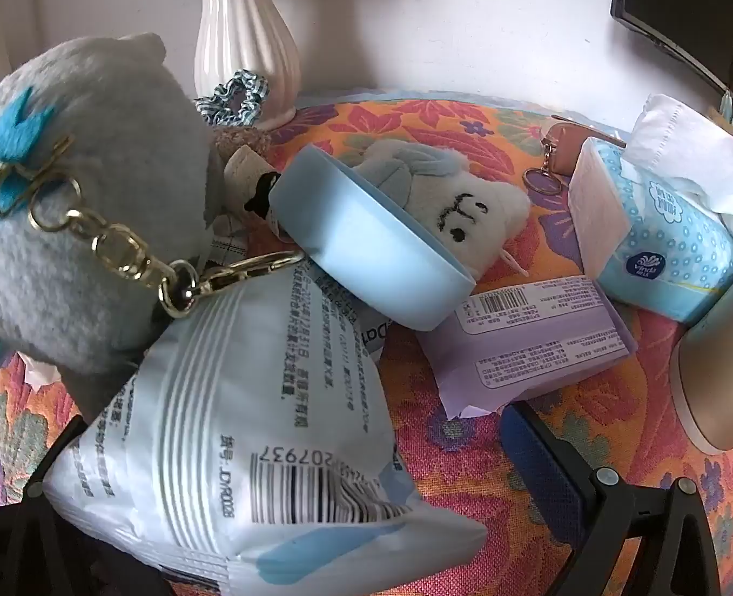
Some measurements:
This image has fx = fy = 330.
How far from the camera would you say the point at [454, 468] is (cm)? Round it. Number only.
9
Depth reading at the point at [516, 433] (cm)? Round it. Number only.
9
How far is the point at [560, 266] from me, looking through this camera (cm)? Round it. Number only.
15
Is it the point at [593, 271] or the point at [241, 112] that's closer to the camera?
point at [593, 271]
